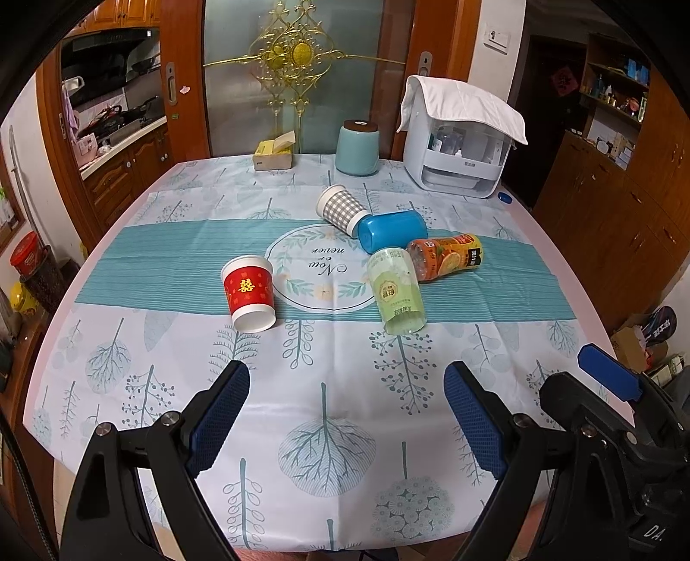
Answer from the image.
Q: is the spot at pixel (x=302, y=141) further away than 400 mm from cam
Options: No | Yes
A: Yes
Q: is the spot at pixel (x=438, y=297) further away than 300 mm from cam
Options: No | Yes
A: Yes
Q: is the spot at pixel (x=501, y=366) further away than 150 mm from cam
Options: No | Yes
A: Yes
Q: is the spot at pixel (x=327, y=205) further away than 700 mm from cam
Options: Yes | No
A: No
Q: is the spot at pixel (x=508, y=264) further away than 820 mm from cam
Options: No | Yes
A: No
